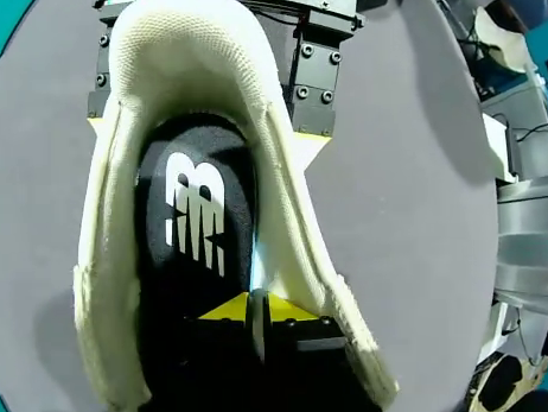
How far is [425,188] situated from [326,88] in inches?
5.79

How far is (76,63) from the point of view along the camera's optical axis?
0.138 m

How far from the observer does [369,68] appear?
0.195m

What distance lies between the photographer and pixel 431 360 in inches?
7.38

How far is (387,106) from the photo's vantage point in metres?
0.194

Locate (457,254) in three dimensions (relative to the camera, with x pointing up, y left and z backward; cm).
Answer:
(-4.9, -18.5, -20.1)

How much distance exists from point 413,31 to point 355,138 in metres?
0.202

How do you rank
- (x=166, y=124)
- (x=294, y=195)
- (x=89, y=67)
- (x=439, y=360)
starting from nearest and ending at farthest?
(x=294, y=195) < (x=166, y=124) < (x=89, y=67) < (x=439, y=360)

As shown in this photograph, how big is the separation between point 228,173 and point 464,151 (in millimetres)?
258

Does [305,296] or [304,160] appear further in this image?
[304,160]

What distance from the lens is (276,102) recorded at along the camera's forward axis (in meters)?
0.073

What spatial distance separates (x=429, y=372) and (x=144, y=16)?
33.6cm

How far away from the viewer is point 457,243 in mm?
202

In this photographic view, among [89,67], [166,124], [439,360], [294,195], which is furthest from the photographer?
[439,360]

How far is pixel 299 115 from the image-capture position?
10.7cm

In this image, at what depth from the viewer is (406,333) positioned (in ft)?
0.595

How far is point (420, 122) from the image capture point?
202 mm

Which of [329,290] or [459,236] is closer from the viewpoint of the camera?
[329,290]

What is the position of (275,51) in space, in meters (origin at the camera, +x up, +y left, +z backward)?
(0.125, -0.002, -0.176)

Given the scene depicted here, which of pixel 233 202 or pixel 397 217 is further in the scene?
pixel 397 217

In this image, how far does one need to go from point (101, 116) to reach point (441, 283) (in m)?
0.287

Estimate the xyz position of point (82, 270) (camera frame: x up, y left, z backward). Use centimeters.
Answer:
(-2.0, 5.9, -5.9)

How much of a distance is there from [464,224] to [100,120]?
1.010 ft
